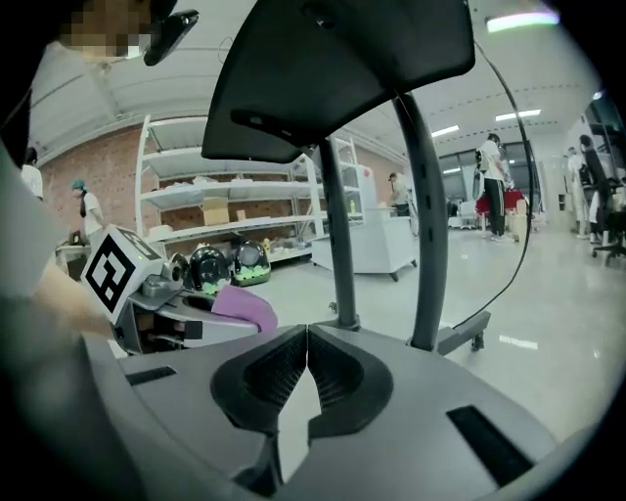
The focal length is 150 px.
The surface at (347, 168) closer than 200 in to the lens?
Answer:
yes
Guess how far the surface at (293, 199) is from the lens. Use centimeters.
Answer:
241.7 cm
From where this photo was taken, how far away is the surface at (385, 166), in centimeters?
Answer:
416.7 cm
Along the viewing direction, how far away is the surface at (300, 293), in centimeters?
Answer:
102.0 cm
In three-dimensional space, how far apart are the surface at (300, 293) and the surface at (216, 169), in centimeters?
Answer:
197.6 cm
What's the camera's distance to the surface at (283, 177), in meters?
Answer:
2.305 m
